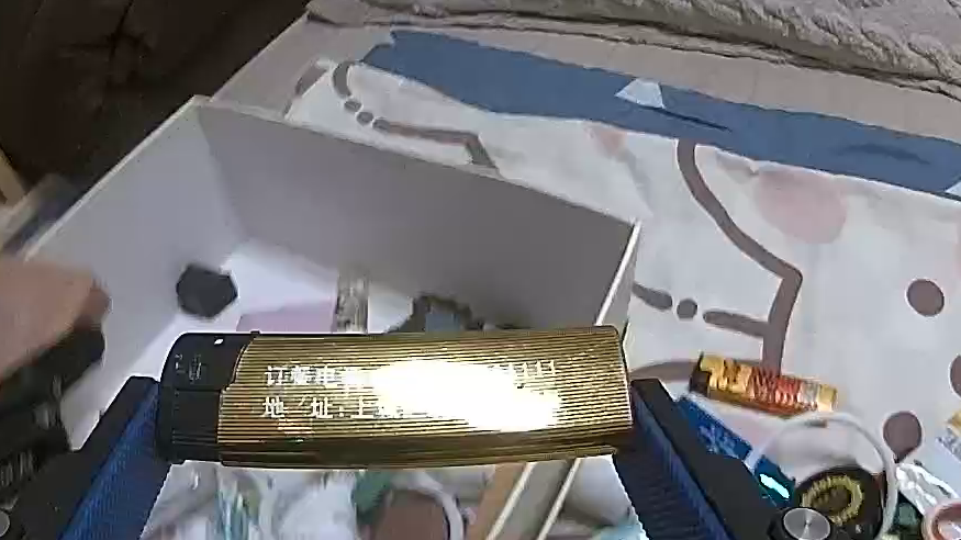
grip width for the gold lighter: 22 millimeters.
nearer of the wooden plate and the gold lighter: The gold lighter.
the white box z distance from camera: 338 millimeters.
